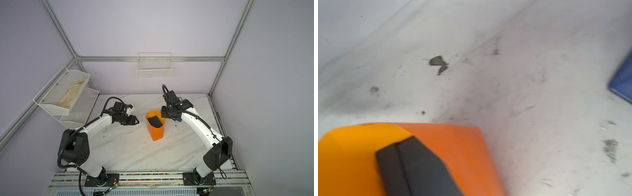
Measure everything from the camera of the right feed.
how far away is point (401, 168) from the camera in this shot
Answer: 20.3 cm
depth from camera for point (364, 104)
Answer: 38.6 cm
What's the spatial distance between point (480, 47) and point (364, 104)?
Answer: 21.4 cm
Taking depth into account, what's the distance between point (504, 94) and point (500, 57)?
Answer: 4.8 cm
